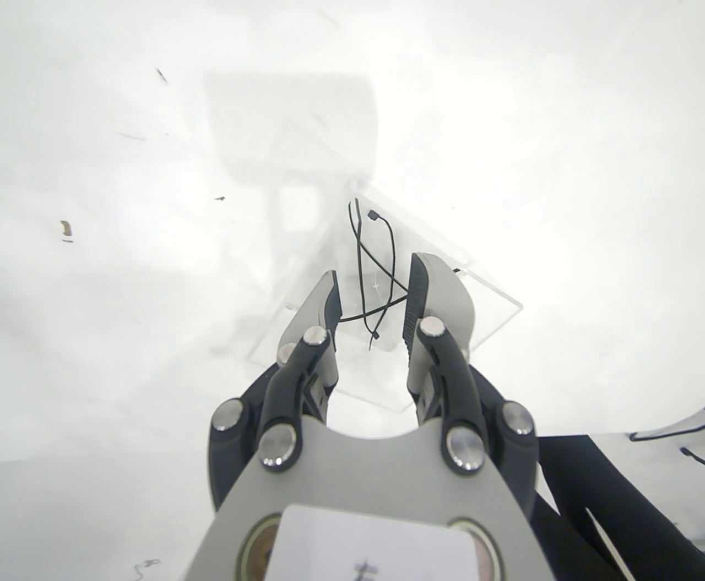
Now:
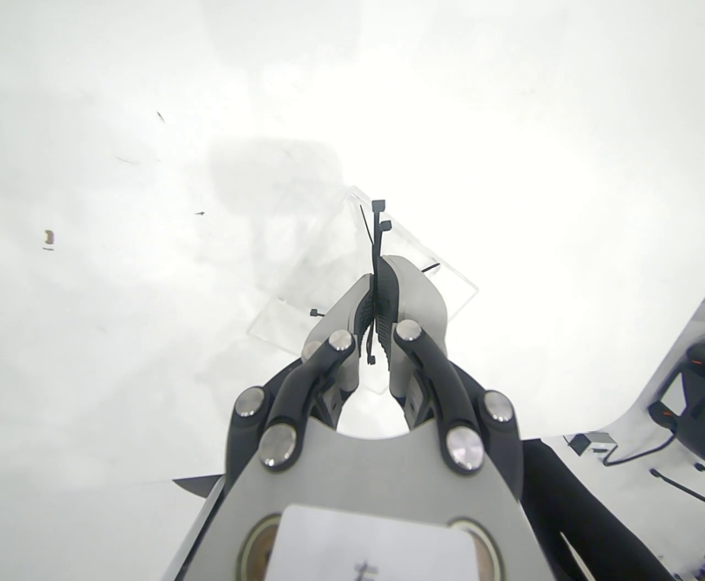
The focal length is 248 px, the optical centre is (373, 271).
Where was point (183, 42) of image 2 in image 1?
out of view
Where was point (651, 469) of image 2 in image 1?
[682, 447]
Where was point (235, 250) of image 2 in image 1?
[256, 239]
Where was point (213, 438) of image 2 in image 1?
hidden
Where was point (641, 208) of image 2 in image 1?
out of view
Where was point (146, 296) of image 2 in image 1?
[170, 288]
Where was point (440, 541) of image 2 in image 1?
on the gripper
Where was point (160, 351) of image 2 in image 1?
[191, 342]
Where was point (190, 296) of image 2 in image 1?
[214, 288]
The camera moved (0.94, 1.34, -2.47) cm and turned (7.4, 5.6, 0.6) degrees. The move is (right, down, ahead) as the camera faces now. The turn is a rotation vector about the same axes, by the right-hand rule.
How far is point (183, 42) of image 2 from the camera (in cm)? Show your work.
Match in image 1: out of view, so can't triangulate
Depth ≈ 11.4 cm
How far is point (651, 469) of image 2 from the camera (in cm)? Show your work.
Match in image 1: (682, 447)
Lens distortion: too large to triangulate
Depth ≈ 203.6 cm
